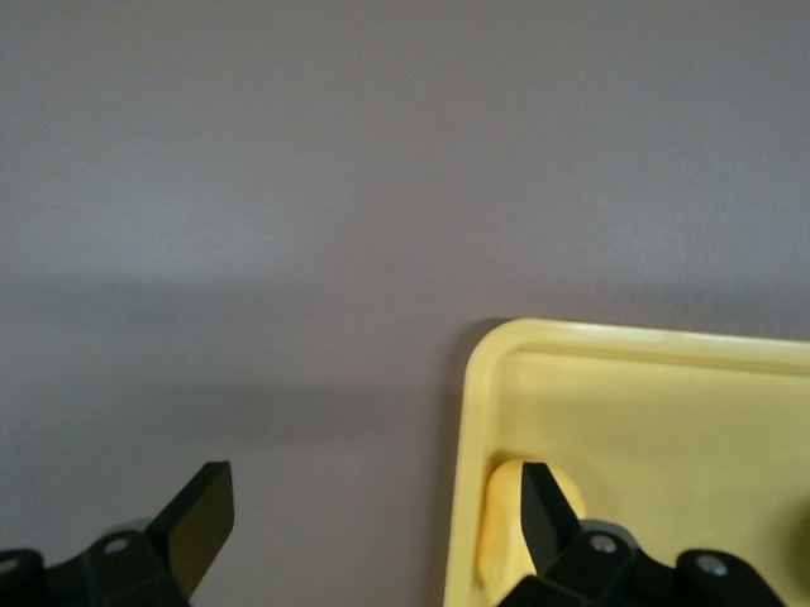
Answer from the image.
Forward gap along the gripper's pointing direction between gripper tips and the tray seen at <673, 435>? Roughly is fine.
14 cm.
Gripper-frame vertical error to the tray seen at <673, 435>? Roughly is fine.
Down 3 cm.
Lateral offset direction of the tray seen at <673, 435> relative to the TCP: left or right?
Right.
